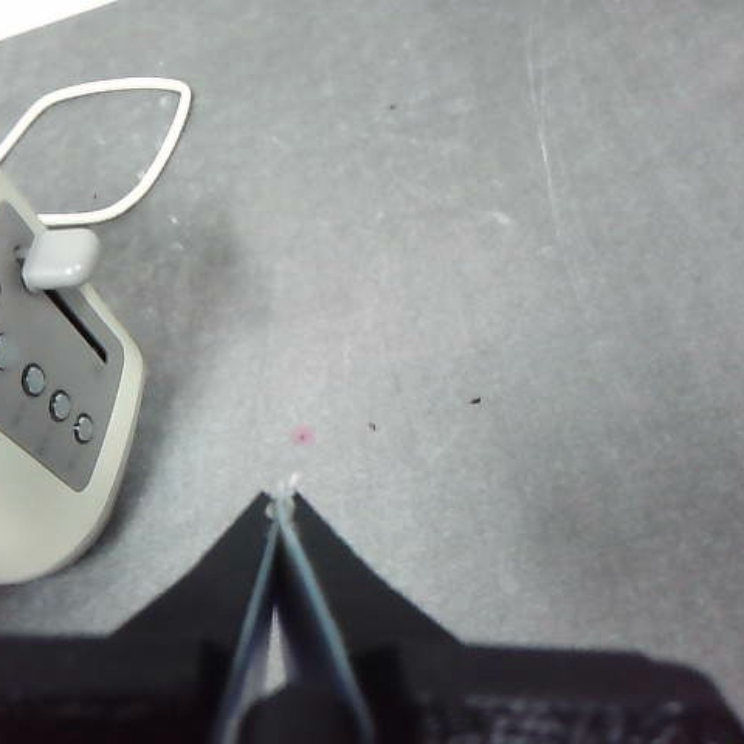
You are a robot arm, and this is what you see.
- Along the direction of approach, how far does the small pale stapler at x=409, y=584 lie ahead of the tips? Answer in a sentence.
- The camera can't see the small pale stapler from here.
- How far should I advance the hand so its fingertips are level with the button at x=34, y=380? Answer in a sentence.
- It's 151 millimeters.
